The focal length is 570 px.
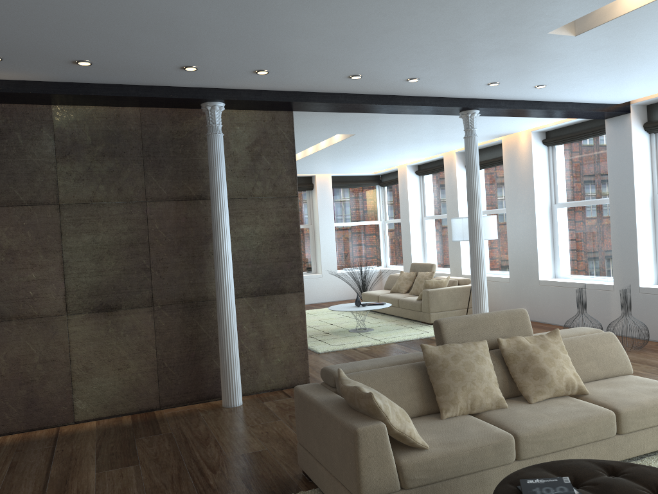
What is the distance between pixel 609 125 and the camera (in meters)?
7.55

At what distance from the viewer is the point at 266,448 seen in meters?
4.30

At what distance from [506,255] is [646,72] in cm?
485

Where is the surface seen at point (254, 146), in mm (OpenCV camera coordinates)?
(-761, -1024, 5842)

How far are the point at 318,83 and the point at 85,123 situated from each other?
7.15 feet

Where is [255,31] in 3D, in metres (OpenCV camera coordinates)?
(-0.50, -1.47, 3.90)

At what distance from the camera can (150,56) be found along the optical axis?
4283 mm

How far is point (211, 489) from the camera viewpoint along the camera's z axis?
12.0ft

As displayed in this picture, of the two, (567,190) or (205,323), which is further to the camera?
(567,190)

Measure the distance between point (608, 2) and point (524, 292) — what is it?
6.15 meters

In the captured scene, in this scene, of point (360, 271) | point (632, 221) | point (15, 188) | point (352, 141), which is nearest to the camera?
point (15, 188)

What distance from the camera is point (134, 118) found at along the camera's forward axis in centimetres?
540

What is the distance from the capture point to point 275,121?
5.93m

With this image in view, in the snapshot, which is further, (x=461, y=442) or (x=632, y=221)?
(x=632, y=221)

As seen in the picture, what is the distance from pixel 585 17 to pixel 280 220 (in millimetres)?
3283

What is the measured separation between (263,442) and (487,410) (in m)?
1.78

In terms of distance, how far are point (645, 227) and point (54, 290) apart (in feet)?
22.8

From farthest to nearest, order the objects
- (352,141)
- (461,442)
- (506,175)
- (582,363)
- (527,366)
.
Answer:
1. (506,175)
2. (352,141)
3. (582,363)
4. (527,366)
5. (461,442)

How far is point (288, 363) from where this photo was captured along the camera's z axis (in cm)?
597

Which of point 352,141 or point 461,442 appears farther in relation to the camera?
point 352,141

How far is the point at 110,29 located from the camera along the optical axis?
370 centimetres

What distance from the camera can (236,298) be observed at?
18.9 ft

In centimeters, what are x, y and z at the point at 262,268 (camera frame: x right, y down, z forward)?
(-68, 22, 587)
